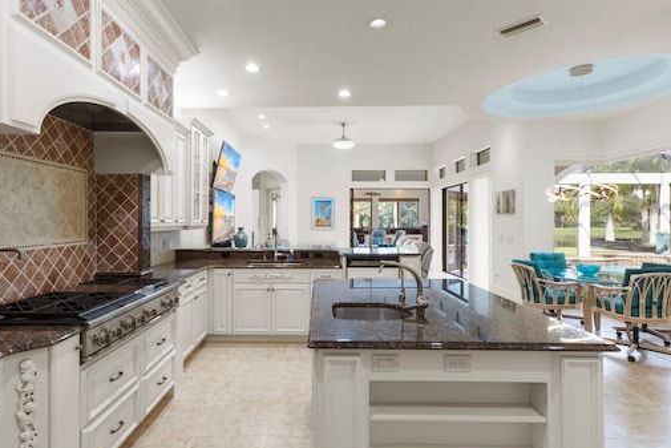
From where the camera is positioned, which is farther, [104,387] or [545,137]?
[545,137]

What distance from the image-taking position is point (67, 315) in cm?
171

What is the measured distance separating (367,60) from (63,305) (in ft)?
9.56

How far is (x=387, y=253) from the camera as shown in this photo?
4654 millimetres

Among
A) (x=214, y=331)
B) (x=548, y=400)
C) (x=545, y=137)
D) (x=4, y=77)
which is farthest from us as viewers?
(x=545, y=137)

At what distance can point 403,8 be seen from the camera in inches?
102

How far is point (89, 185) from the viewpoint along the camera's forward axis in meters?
2.74

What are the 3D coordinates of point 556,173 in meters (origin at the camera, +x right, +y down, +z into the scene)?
(3.49, -0.81, 6.44)

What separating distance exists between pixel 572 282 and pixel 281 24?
425cm

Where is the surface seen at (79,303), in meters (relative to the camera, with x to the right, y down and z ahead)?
(-1.33, 0.41, 1.93)

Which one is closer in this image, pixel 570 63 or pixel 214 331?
pixel 570 63

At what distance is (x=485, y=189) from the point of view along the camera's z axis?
7807 millimetres

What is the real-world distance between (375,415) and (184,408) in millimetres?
1866

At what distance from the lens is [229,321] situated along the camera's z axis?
4275 millimetres

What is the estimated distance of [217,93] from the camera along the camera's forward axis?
13.7 ft

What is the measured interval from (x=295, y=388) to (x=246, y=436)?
77 centimetres

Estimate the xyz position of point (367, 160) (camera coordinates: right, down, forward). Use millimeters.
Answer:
(754, -1566, 9575)

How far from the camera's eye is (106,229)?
2847 mm

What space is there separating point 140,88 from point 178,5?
59 centimetres

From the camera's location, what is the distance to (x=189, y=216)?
4201 millimetres

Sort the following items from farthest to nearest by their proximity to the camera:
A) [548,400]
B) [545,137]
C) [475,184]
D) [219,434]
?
[475,184] → [545,137] → [219,434] → [548,400]

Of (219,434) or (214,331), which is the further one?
(214,331)

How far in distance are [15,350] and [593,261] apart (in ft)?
25.3
